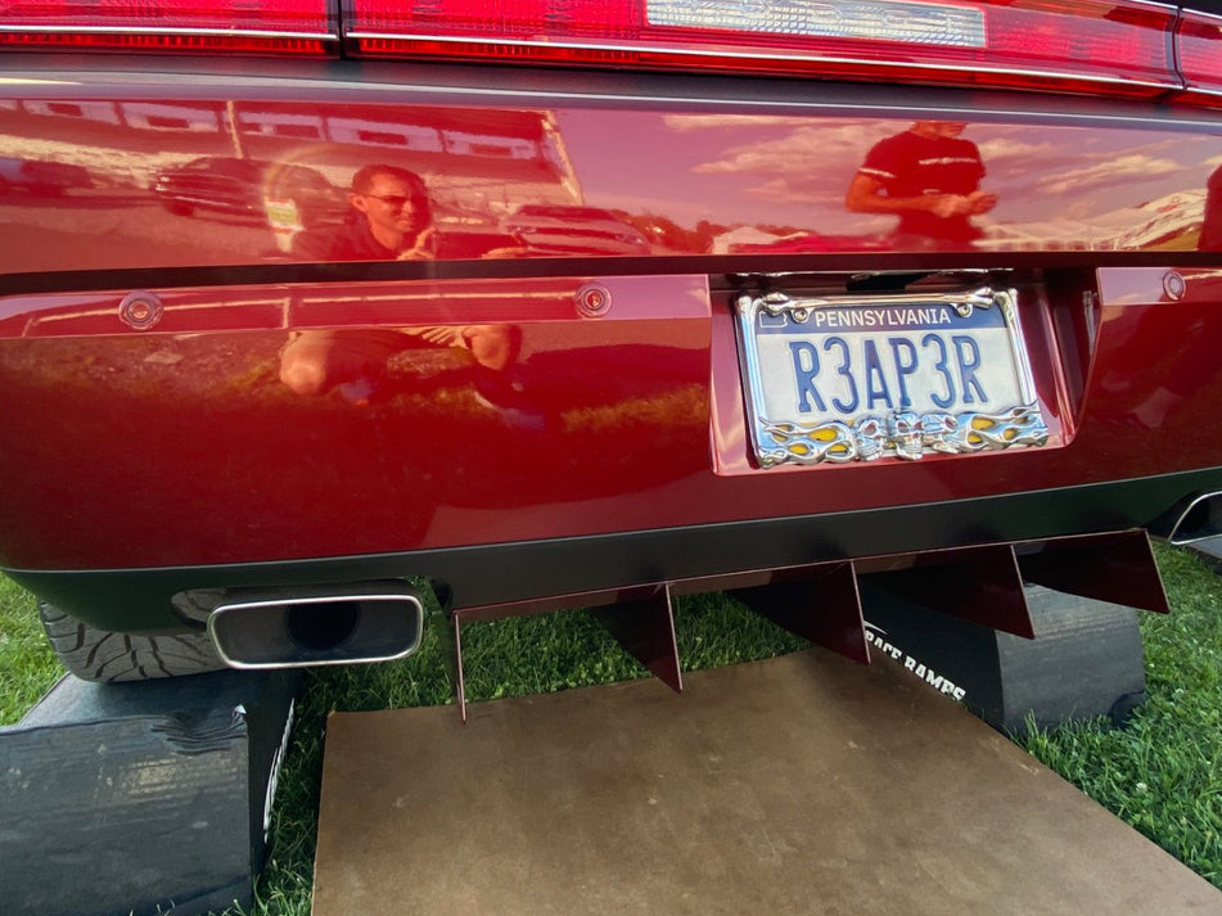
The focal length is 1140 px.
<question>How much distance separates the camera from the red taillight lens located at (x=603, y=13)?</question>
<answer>I'd say 1.21 metres.</answer>
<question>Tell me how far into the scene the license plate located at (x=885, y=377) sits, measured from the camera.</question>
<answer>It's 1.32 metres away.</answer>
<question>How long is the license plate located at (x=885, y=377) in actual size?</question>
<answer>0.34 metres, roughly.</answer>
